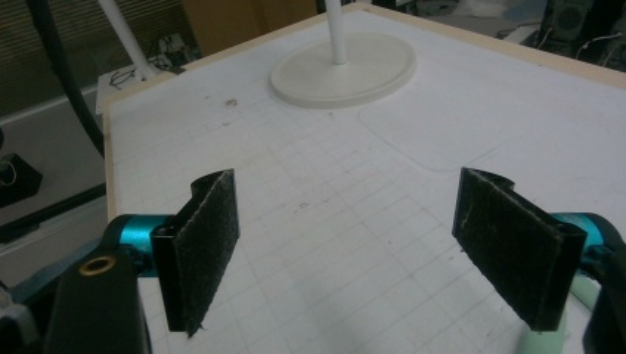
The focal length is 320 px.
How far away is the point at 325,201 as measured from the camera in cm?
28.7

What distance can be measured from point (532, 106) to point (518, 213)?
0.325m

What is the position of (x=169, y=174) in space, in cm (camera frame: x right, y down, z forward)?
(-16.2, -0.2, 35.9)

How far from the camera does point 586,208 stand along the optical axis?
23.5 centimetres

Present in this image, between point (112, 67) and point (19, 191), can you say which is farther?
point (112, 67)

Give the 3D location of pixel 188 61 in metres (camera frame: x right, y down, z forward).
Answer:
(-0.785, -0.725, 2.008)

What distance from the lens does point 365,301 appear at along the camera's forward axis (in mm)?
215

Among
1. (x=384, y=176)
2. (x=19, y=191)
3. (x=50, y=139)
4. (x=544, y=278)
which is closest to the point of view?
(x=544, y=278)

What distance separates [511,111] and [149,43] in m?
2.238

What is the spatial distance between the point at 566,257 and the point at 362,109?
1.098ft

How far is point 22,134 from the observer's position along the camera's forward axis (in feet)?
6.594

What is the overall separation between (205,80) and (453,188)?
0.428 m

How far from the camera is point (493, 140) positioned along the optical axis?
0.304 m

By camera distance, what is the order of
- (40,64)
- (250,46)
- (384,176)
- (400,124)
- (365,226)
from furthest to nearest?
(40,64), (250,46), (400,124), (384,176), (365,226)

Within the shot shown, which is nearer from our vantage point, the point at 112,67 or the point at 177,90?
the point at 177,90

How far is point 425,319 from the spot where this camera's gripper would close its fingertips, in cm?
13.5

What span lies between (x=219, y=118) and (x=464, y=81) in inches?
12.38

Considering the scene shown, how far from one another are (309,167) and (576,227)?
0.267m

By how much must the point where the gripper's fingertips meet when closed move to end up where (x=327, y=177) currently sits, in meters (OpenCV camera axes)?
(0.004, -0.005, 0.196)

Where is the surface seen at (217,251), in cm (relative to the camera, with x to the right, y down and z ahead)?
(-2.5, 2.0, 8.5)

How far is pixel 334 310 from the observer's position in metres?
0.215

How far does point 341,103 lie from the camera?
1.283ft

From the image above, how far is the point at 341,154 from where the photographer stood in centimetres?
33.0

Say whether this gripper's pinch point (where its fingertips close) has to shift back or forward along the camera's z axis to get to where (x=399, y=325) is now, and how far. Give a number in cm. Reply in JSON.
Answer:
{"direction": "forward", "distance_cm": 8.8}

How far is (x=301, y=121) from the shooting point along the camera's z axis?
387 mm

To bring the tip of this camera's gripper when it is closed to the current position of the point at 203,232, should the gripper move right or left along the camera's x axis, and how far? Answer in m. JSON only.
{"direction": "left", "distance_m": 0.035}

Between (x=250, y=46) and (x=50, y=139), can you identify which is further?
(x=50, y=139)
